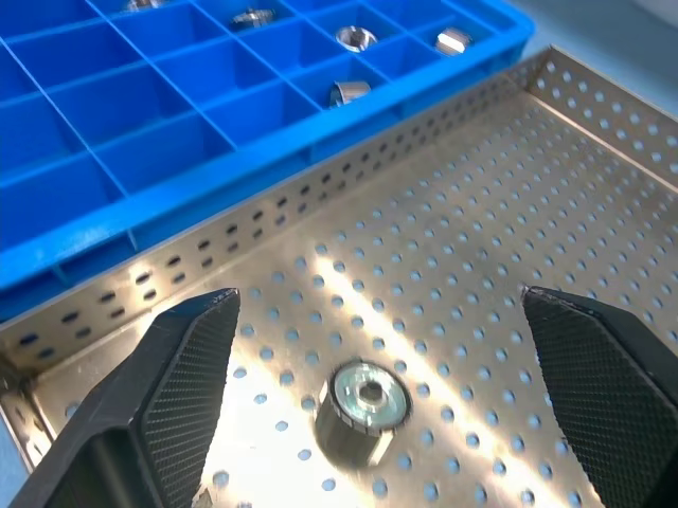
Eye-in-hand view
Q: How long would a straight line from the spot at [173, 68] to the spot at [88, 114] be in m? Digits only.
A: 0.058
Q: Compare the depth of the spot at [445, 414] and the spot at [88, 114]; which is closer to the camera?
A: spot at [445, 414]
Q: Tell me if the spot at [107, 84] is nearer to the camera than 0.2 m. Return a boolean.
A: false
